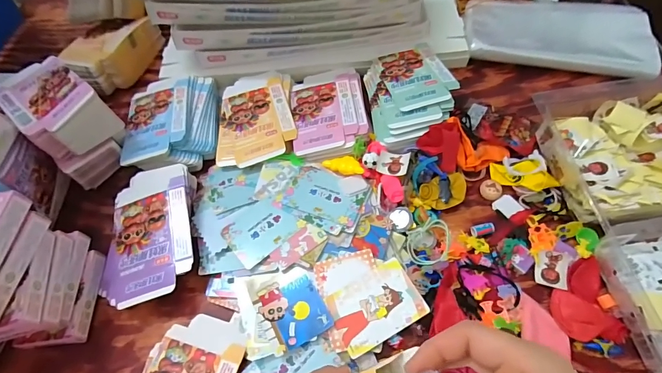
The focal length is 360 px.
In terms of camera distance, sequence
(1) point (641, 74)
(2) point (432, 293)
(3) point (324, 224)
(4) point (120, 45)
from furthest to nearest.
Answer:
(4) point (120, 45), (1) point (641, 74), (3) point (324, 224), (2) point (432, 293)

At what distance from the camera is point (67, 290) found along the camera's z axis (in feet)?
1.197

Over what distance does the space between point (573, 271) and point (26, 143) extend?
610 mm

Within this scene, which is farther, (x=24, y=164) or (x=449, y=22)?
(x=449, y=22)

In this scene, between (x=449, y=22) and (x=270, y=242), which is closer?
(x=270, y=242)

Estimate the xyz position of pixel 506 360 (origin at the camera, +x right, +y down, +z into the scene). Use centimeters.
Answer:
(9.8, 9.7, 20.3)

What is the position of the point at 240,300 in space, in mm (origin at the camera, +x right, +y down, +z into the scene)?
(-92, 116, 371)

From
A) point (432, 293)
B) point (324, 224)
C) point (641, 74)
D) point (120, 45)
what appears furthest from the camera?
point (120, 45)

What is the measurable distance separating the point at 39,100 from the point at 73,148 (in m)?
0.065

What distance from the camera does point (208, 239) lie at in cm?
40.6

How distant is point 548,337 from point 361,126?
0.294m

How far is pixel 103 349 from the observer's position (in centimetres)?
37.4

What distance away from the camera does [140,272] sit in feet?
1.246

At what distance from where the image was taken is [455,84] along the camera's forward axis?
446 millimetres

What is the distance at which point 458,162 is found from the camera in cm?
43.0

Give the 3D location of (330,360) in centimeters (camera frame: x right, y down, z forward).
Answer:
(0.0, 16.3, 34.1)

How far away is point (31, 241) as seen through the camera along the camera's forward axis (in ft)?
1.078

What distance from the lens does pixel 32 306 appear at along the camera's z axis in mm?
318

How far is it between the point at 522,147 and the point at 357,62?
0.252 metres

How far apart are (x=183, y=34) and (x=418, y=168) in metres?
0.357

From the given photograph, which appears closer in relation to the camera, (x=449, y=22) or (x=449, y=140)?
(x=449, y=140)

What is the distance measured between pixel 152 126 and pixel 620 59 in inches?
24.36

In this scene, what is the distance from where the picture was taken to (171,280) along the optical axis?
0.367 metres
